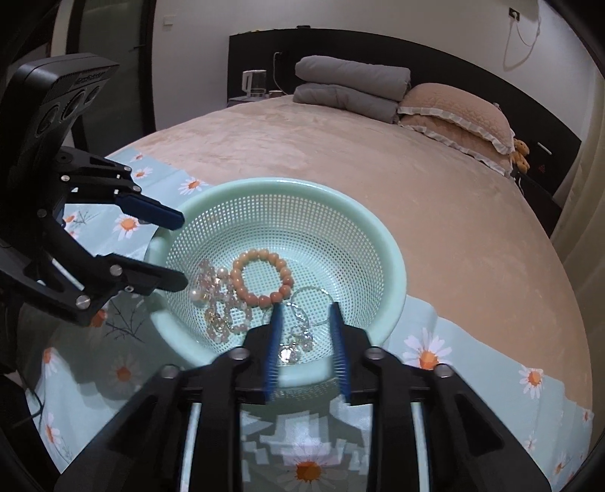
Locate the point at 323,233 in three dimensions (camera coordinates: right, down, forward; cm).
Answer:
(2.5, -2.1, 26.1)

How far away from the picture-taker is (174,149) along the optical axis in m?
0.506

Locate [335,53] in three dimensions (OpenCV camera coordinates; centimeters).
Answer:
(23.8, -138.9, 118.1)

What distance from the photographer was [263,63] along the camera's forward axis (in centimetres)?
147.2

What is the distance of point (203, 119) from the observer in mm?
760

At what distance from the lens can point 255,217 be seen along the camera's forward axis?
259mm

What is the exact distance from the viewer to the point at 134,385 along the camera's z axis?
0.462ft

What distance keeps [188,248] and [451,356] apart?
11.06 inches

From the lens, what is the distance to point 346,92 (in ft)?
3.310

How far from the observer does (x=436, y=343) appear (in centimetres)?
19.2

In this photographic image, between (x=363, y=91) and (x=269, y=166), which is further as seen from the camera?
(x=363, y=91)

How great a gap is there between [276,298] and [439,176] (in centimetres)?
56.5

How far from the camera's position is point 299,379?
106 mm

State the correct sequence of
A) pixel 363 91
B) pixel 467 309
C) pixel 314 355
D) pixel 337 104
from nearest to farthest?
pixel 314 355, pixel 467 309, pixel 363 91, pixel 337 104

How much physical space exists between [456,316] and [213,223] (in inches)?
11.49

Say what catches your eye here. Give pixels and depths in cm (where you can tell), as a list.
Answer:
- mint green mesh basket (381, 245)
- orange bead bracelet (261, 277)
- daisy-print cloth (472, 359): 17.6 cm
- pearl earring (223, 303): 21.3 cm
- crystal charm (298, 336): 20.0 cm

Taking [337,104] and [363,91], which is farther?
[337,104]

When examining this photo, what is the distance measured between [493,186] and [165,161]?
3.321ft
